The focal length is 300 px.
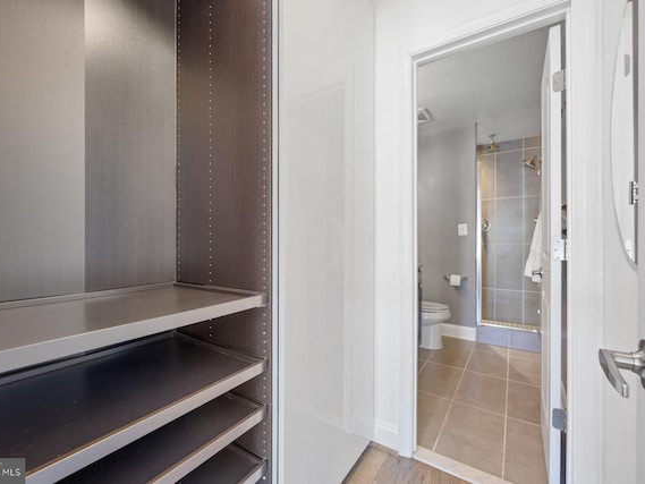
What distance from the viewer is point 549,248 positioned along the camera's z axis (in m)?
1.44

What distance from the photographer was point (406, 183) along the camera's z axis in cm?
157

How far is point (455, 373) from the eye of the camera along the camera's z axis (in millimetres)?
2626

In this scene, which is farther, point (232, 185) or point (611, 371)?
point (232, 185)

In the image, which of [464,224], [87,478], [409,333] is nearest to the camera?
[87,478]

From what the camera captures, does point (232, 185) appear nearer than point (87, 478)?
No

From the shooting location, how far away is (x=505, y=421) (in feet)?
6.34

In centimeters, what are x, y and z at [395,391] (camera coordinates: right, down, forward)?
(39, 81, 163)

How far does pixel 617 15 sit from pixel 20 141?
1.86 m

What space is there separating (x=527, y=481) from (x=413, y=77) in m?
2.04

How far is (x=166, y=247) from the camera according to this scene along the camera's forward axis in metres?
1.21

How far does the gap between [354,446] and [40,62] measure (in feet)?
6.37

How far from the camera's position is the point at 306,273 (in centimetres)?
111

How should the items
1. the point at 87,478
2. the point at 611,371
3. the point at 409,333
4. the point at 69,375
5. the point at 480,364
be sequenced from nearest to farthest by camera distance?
the point at 611,371
the point at 87,478
the point at 69,375
the point at 409,333
the point at 480,364

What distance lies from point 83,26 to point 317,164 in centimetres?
91

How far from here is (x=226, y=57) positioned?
41.7 inches

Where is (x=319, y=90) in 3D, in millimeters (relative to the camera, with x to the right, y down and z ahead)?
(-16, -597, 1172)

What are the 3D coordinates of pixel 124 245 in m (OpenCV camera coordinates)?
(-0.74, 0.01, 1.07)

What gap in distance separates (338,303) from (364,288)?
28 cm

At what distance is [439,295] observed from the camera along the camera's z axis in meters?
3.70

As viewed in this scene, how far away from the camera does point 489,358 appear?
299cm

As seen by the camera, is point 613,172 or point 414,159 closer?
point 613,172

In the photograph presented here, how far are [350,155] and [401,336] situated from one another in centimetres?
96
